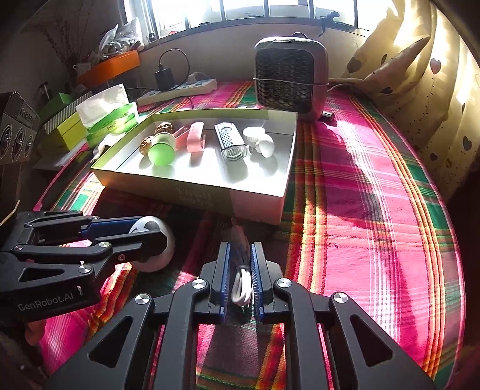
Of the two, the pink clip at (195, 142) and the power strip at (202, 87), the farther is the power strip.
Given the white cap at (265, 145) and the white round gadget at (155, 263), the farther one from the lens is the white cap.
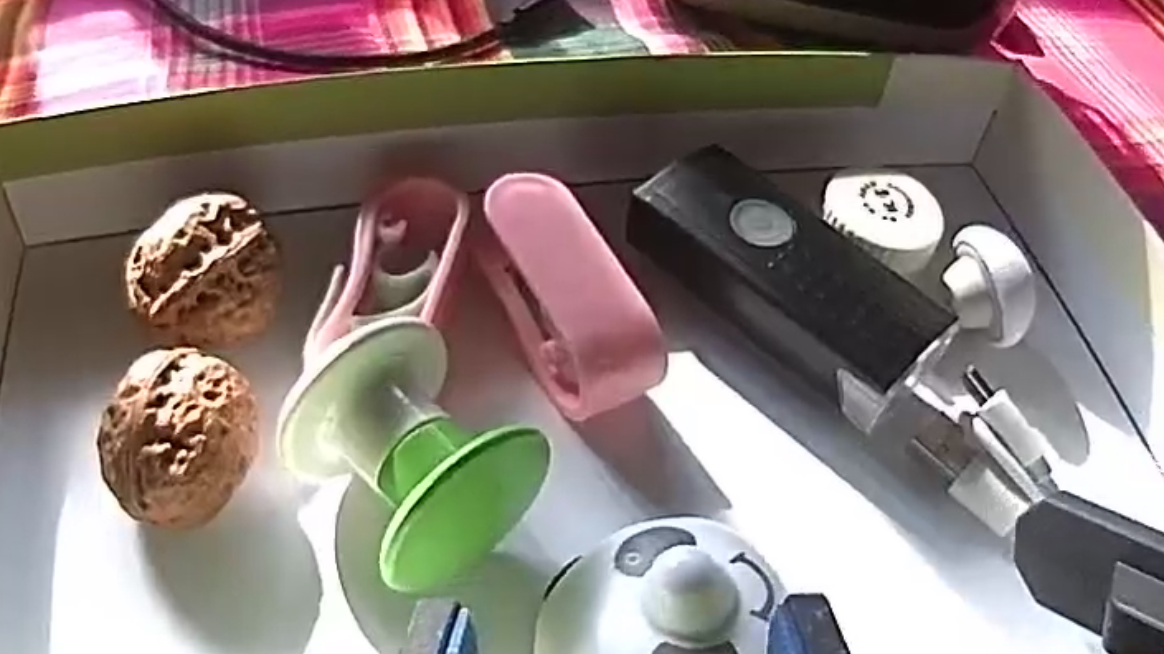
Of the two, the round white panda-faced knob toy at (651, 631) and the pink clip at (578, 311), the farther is the pink clip.
